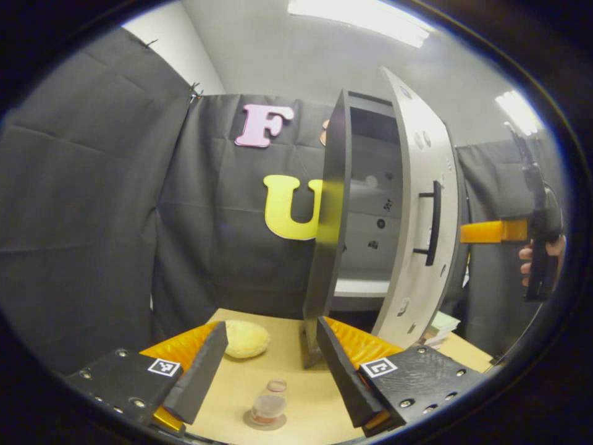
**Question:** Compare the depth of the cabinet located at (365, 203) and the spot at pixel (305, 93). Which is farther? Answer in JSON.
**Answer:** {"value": "spot at pixel (305, 93)"}

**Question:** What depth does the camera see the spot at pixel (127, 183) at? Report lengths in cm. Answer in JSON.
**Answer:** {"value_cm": 58.0}

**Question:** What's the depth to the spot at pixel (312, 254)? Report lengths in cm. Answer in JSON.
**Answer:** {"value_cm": 85.2}

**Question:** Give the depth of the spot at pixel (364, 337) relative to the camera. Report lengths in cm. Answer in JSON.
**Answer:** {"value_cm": 10.4}

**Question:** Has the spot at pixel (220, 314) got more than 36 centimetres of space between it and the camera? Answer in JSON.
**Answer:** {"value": true}

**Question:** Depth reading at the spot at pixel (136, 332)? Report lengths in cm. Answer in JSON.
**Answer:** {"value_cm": 52.8}

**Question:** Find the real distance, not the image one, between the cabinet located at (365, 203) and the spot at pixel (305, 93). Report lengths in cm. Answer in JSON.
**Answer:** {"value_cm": 232.5}

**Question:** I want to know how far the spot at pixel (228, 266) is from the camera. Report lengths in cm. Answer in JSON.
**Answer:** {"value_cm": 81.9}

